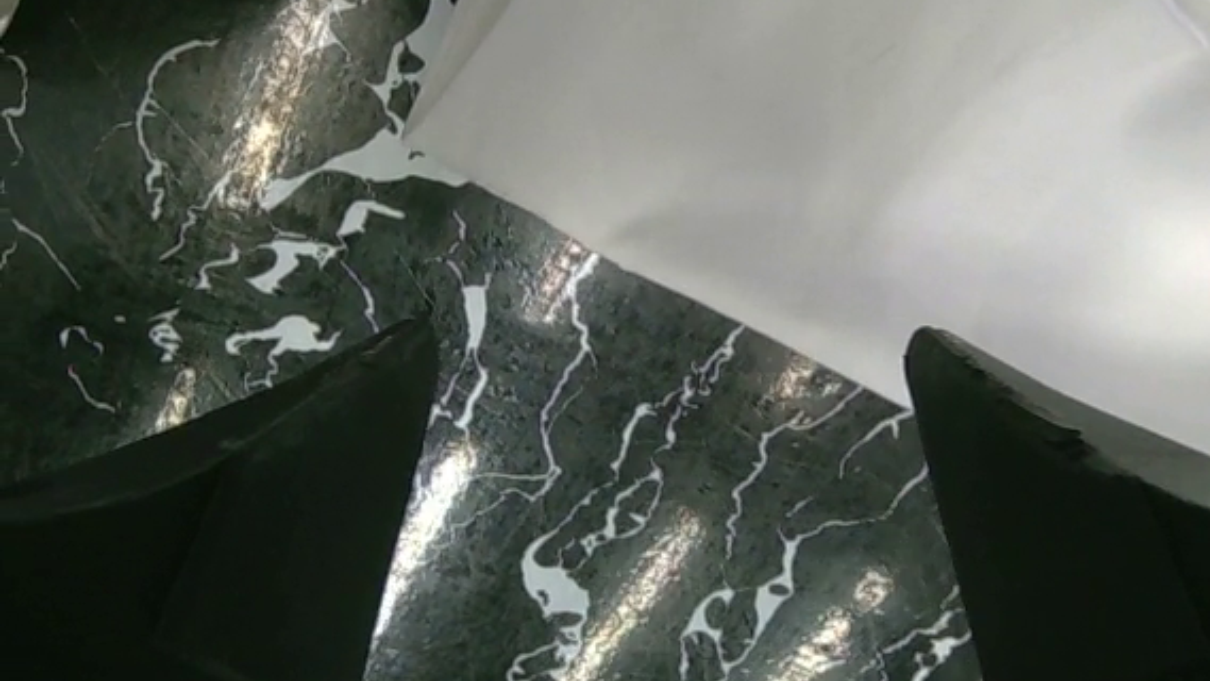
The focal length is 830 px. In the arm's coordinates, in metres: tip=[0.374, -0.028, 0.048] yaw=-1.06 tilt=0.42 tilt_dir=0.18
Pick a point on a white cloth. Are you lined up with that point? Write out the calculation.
White cloth: pixel (877, 32)
Where the gripper would land: (653, 267)
Gap right in the image ≈ 0.044 m
Gap up in the image ≈ 0.049 m
Image right, in the arm's axes = (cos(yaw), sin(yaw)) = (cos(-1.06), sin(-1.06)) = (0.489, -0.872)
Image up, in the arm's axes = (-sin(yaw), cos(yaw)) = (0.872, 0.489)
Move = gap right * image right + gap up * image up = 0.044 * (0.489, -0.872) + 0.049 * (0.872, 0.489) = (0.064, -0.014) m
Goal = tip + move = (0.374, -0.028) + (0.064, -0.014) = (0.438, -0.042) m
Distance to move = sqrt(0.064^2 + (-0.014)^2) = 0.066 m
Lined up (within 0.02 m)? 0.066 >= 0.02, so no
